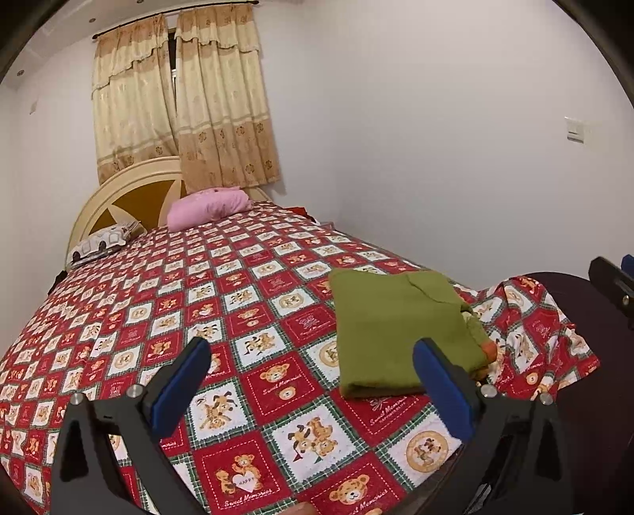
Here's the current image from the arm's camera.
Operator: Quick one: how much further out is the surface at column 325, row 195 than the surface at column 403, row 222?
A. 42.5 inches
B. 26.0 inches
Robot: B
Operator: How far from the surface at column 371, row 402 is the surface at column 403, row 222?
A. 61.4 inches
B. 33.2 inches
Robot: A
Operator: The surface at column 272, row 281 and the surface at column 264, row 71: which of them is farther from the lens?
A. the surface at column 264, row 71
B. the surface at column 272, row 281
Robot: A
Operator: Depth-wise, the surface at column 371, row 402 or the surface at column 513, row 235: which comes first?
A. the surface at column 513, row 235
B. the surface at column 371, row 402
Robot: B
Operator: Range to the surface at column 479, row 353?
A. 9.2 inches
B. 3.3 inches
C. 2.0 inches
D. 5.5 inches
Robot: A
